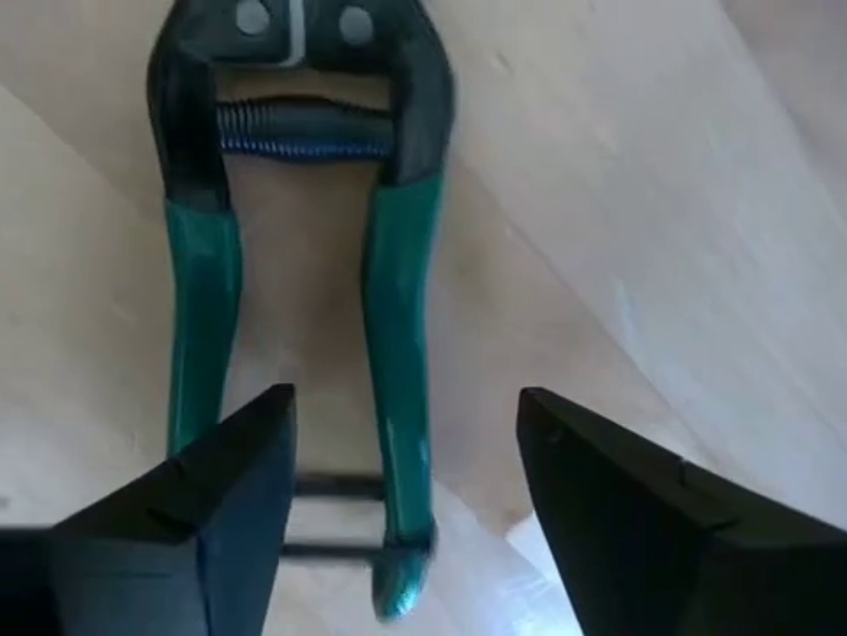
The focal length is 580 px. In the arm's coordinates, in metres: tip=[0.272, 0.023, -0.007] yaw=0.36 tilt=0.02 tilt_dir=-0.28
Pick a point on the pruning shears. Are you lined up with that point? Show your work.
Pruning shears: pixel (401, 283)
Spot straight below the gripper: (416, 411)
Gap right in the image ≈ -0.003 m
Gap up in the image ≈ 0.026 m
Image right, in the arm's axes = (cos(yaw), sin(yaw)) = (cos(0.36), sin(0.36)) = (0.936, 0.352)
Image up, in the arm's axes = (-sin(yaw), cos(yaw)) = (-0.352, 0.936)
Move = gap right × image right + gap up × image up = -0.003 × (0.936, 0.352) + 0.026 × (-0.352, 0.936) = (-0.012, 0.023) m
New position = tip + move = (0.272, 0.023) + (-0.012, 0.023) = (0.260, 0.046) m
Length of the move = √((-0.012)² + 0.023²) = 0.026 m
Lined up (within 0.02 m)? 0.026 ≥ 0.02, so no
